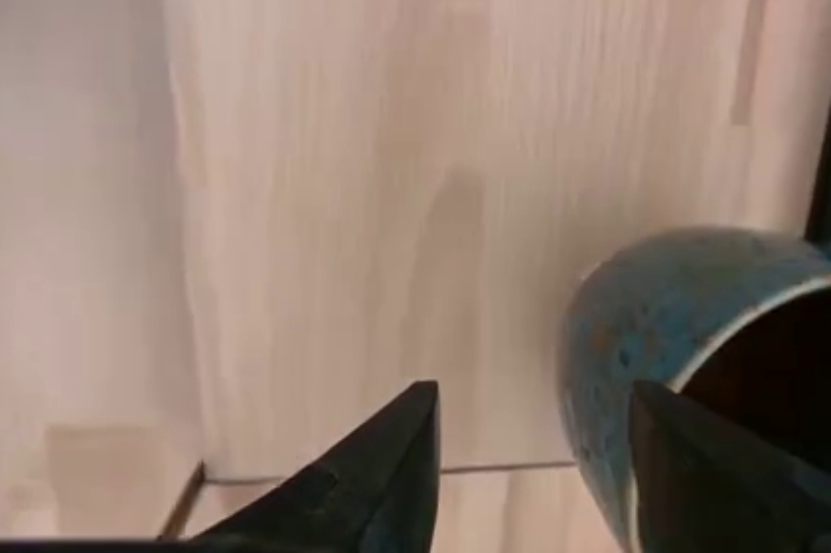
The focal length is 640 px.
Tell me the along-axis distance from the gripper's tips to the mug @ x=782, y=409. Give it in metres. 0.082 metres.
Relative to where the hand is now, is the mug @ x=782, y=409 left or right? Right.
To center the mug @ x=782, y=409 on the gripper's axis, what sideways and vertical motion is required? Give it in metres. Right 0.086 metres / down 0.051 metres.
